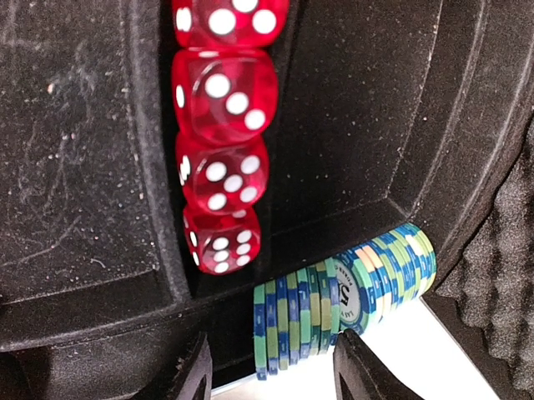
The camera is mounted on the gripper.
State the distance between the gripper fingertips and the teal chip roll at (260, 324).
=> 2.2 cm
